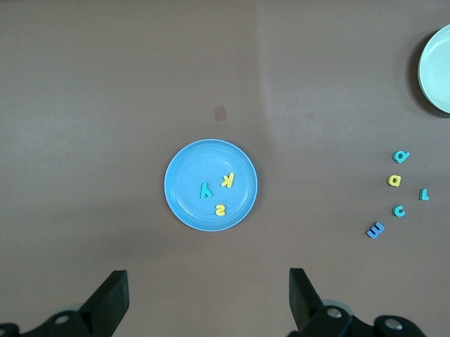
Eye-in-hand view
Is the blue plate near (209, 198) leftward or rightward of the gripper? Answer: Left.
